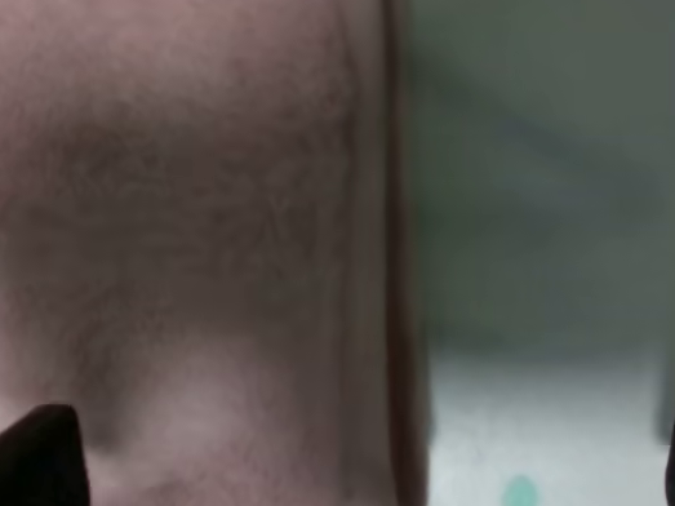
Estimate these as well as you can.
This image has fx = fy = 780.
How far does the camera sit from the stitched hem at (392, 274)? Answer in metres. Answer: 0.131 metres.
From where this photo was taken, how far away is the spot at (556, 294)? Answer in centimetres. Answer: 12.9 centimetres.
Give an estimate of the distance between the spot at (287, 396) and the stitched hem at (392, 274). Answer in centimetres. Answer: 2.9 centimetres.
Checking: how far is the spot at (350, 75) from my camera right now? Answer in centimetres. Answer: 12.2 centimetres.
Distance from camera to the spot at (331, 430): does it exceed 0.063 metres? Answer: Yes.
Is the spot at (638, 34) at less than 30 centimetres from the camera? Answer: Yes.
